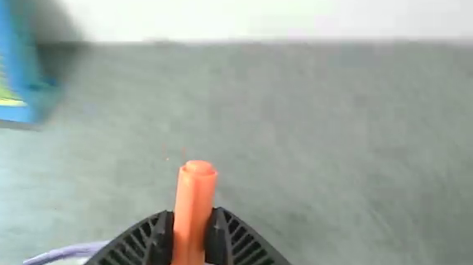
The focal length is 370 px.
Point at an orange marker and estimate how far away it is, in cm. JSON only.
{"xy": [198, 176], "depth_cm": 11.6}
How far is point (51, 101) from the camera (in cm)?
56.3
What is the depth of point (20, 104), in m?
0.527
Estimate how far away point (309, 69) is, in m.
0.465
